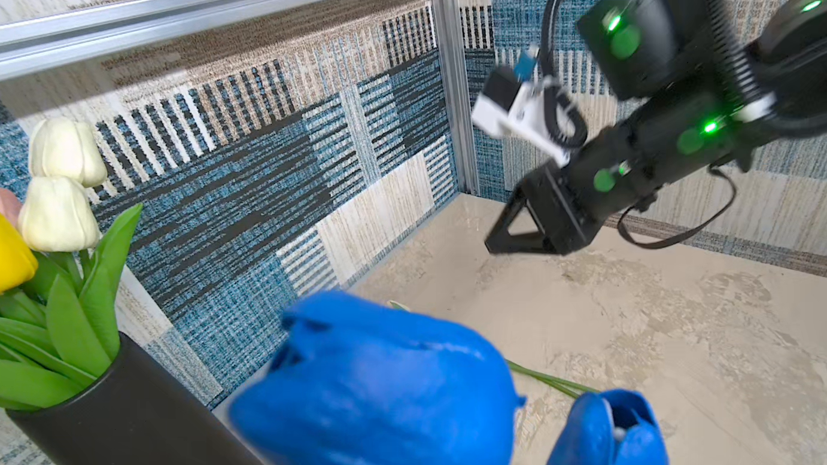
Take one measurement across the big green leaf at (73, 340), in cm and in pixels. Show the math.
Actual size ~ 6.0 cm
Opposite edges: (49, 293), (92, 375)
Size in pixels = sqrt((92 - 49)**2 + (375 - 293)**2) = 93 px
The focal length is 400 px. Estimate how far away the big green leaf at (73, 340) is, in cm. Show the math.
Distance = focal length * actual size / size in pixels = 400 * 6.0 / 93 = 25.8 cm
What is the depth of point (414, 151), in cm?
73.6
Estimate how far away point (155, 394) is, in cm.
29.7
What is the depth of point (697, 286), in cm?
55.7
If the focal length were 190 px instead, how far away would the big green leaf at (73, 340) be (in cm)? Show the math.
Distance = focal length * actual size / size in pixels = 190 * 6.0 / 93 = 12.3 cm
